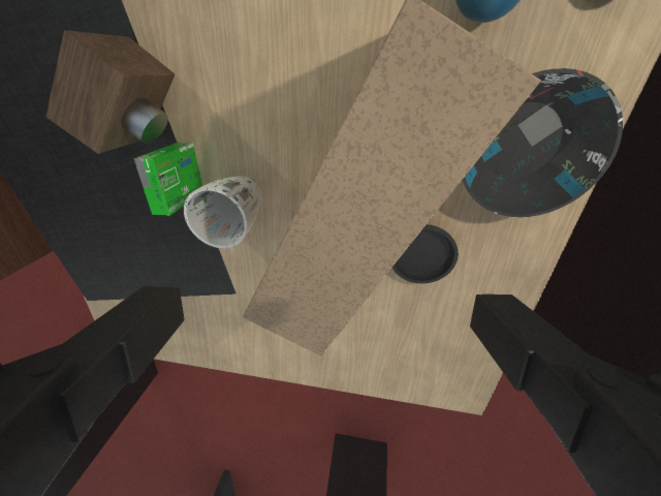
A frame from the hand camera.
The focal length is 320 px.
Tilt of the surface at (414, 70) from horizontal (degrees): 0
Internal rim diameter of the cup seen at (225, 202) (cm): 5.0
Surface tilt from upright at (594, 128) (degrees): 33
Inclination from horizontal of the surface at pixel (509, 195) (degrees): 54
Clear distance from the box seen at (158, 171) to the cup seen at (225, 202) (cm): 1.6
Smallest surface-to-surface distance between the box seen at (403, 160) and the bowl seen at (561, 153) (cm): 1.6
